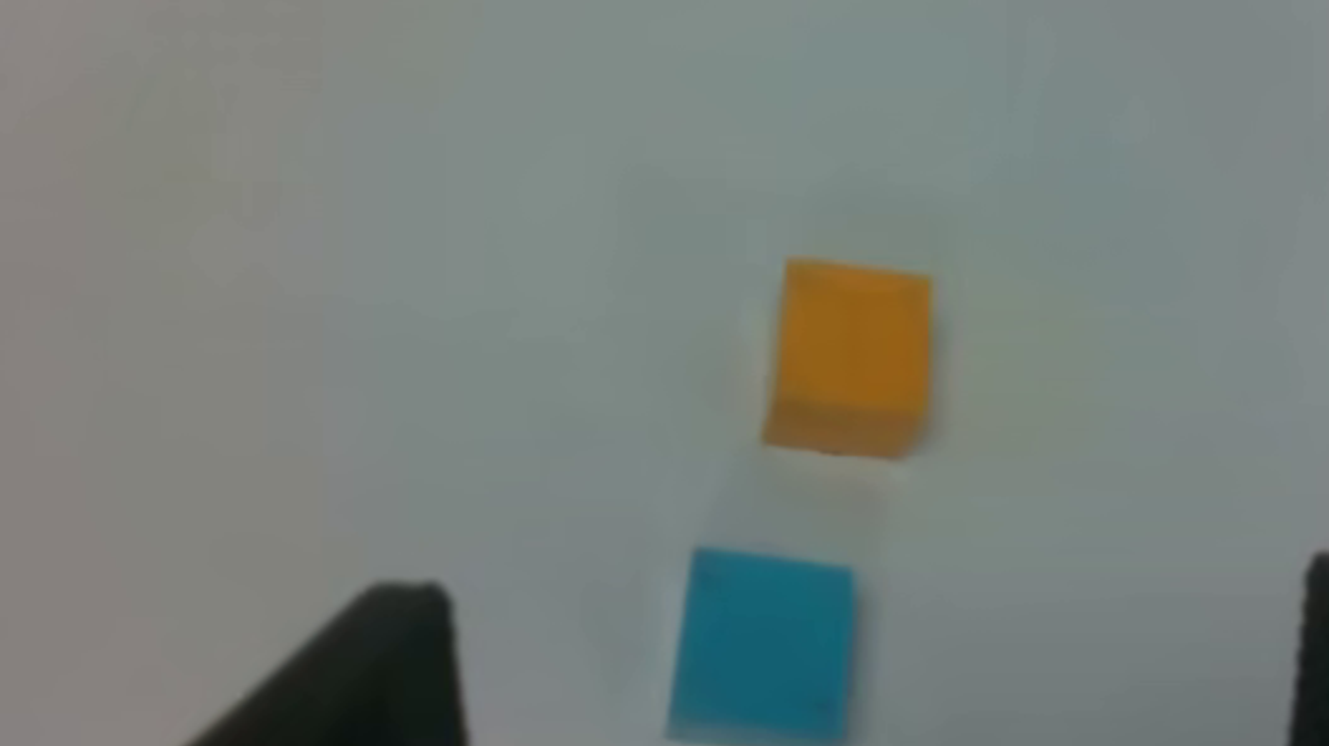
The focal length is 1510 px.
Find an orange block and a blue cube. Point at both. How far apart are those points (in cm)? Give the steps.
Orange block: at (853, 323), depth ≈ 40.1 cm
Blue cube: at (770, 621), depth ≈ 36.4 cm
Difference in the image plane ≈ 7.3 cm
Depth difference = 40.1 − 36.4 = 3.7 cm
Straight-line distance = √(difference in the image plane² + depth difference²) = √(7.3² + 3.7²) = 8.2 cm
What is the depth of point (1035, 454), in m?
0.433
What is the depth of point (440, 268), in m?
0.439
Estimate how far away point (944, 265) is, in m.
0.461
